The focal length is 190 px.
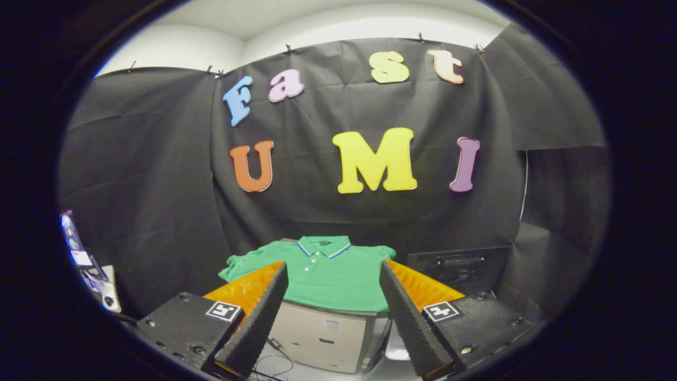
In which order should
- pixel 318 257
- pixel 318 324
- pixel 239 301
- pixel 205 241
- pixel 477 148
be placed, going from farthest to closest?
1. pixel 205 241
2. pixel 477 148
3. pixel 318 257
4. pixel 318 324
5. pixel 239 301

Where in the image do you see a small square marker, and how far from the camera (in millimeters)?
(224, 311), 57 millimeters

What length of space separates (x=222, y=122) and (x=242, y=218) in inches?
28.84

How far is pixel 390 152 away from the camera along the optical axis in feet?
2.606

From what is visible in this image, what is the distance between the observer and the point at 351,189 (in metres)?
0.868

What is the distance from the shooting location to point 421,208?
82.9 cm

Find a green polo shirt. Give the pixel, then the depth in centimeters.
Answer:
(323,273), 39.8 centimeters

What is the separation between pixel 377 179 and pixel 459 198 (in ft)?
1.441

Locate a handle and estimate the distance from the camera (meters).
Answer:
(459, 264), 0.427 meters

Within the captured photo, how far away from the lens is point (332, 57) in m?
0.764

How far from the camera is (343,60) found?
755 mm

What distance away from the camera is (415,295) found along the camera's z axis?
8.8cm

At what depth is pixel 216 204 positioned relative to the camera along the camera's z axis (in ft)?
3.381

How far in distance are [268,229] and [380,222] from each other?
64.3 cm

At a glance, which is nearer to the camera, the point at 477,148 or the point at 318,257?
the point at 318,257

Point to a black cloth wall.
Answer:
(152, 171)

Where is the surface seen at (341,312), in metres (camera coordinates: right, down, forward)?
(0.006, 0.244, 0.258)

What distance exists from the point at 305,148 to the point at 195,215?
31.34 inches

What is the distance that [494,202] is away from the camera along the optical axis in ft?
2.303

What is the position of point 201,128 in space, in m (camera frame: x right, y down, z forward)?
(-0.881, -0.465, 0.899)

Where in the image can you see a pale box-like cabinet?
[323,334]

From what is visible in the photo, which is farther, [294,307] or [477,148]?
[477,148]
